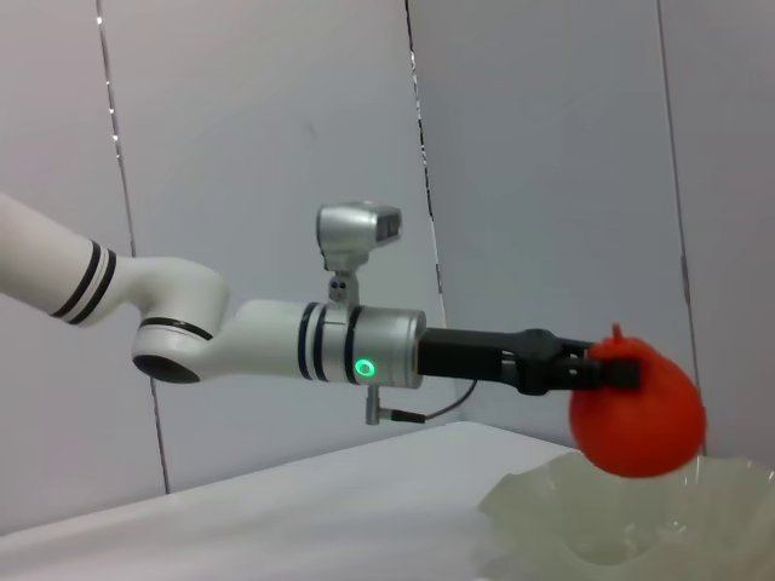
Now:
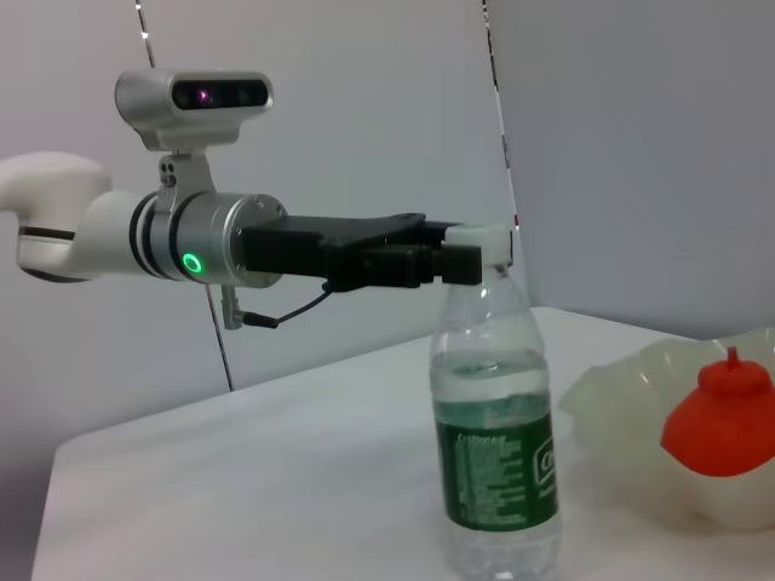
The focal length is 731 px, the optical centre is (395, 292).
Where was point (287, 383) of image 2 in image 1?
[223, 485]
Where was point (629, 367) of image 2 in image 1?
[538, 475]
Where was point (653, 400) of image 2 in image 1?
[558, 504]
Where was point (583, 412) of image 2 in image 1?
[498, 513]
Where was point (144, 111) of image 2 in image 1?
moved
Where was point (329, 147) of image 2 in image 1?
[279, 264]
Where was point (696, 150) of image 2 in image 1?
[598, 289]
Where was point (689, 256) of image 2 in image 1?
hidden
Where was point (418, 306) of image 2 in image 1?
[352, 415]
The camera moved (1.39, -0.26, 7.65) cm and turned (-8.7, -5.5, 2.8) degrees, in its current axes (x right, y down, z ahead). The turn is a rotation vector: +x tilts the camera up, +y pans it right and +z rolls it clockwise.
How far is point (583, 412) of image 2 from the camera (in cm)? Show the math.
Match in image 1: (498, 513)
Lens distortion: small
Without the rotation = (498, 513) rotated by (8.7, 5.5, -2.8) degrees = (574, 392)
Disparity in y = 392 - 412 = -20 px
Pixels from centre = 392 - 292 = 100 px
Depth = (focal length · move down - pixels from centre · move ahead) / disparity = (731 · (-0.26) - 100 · 7.65) / (-20) = (-190.06 - 765) / (-20) = -955.06 / (-20) = 47.8 cm
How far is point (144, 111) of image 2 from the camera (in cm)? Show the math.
Match in image 1: it moved, so can't triangulate
Depth by eye ≈ 40.2 cm
